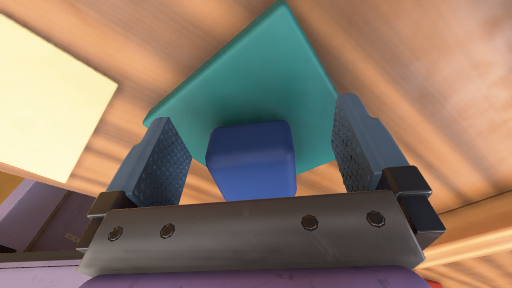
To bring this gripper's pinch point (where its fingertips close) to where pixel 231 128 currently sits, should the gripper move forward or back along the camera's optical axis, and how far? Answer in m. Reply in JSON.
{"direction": "forward", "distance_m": 0.019}

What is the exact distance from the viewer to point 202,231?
63mm

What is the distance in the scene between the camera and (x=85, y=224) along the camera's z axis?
0.913 m

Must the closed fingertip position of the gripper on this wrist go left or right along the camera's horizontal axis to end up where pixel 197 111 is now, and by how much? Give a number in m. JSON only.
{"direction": "left", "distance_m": 0.041}

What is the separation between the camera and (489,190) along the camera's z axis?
252 millimetres

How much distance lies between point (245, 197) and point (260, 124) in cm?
5.8

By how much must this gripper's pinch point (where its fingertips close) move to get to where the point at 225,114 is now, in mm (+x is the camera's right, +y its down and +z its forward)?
(-21, -13, 21)

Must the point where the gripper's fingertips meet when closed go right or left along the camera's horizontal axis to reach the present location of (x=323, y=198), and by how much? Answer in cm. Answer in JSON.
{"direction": "right", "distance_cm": 2.2}

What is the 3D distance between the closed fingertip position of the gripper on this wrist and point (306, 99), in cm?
4.3

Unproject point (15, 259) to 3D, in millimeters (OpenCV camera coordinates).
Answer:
(-565, 272, 496)

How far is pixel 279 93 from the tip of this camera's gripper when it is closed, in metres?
0.031

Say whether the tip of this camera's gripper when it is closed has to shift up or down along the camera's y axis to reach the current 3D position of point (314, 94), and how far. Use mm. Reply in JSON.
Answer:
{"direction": "up", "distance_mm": 24}

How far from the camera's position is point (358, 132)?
0.297ft

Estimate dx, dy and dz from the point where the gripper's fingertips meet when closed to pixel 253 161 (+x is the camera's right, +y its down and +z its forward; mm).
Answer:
(-1, 19, 1)

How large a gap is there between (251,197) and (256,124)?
5.6 centimetres

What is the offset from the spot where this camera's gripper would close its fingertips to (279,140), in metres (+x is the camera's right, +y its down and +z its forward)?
(0.016, 0.006, 0.003)

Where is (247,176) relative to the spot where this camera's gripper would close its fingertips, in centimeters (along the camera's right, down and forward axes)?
(-0.5, 3.0, 1.1)

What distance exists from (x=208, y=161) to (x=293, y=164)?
2.17 inches

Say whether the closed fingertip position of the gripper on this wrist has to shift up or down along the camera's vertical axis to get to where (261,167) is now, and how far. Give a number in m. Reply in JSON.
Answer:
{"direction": "down", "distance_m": 0.023}

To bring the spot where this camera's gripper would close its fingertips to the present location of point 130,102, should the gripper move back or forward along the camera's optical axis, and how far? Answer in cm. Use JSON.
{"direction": "forward", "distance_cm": 3.7}
